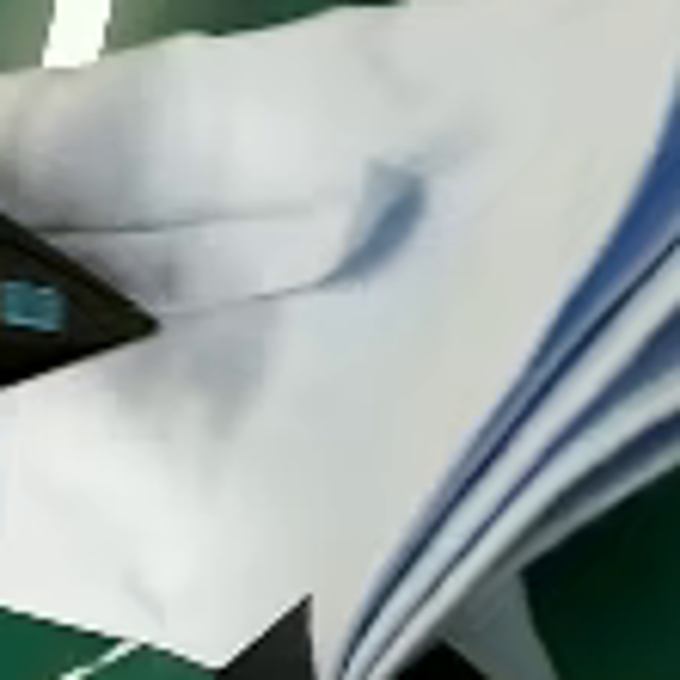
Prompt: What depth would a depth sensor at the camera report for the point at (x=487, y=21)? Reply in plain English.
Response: Close to 32.3 centimeters.

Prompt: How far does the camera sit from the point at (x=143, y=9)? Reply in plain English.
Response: Roughly 41.0 centimeters from the viewpoint.

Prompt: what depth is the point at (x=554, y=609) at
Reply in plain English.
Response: Depth: 33.8 centimeters.

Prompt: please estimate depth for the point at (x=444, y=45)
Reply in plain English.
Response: I'd estimate 32.8 centimeters.

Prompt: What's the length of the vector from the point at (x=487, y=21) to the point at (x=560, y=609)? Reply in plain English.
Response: About 13.9 centimeters.

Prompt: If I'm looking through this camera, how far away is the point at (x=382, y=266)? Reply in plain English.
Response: It's about 33.9 centimeters away.

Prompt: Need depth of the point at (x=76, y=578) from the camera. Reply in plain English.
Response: 40.5 centimeters or so.

